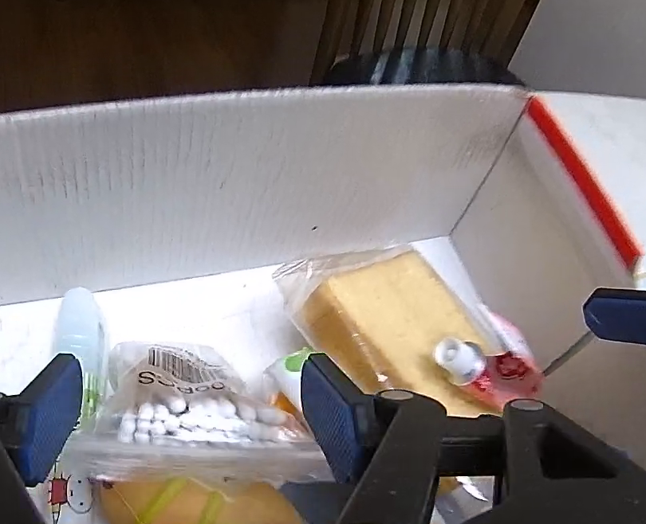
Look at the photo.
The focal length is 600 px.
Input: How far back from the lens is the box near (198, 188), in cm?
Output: Measured from the camera, the box near (198, 188) is 23.1cm away.
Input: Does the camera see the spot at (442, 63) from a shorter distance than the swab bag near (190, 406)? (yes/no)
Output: no
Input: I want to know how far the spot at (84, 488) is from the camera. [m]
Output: The depth of the spot at (84, 488) is 0.200m.
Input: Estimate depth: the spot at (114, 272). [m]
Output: Along the camera's viewing axis, the spot at (114, 272) is 0.254m out.
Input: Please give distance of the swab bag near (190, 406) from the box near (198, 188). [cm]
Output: From the swab bag near (190, 406) to the box near (198, 188) it is 9.0cm.
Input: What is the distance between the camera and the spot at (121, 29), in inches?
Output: The spot at (121, 29) sits 59.8in from the camera.
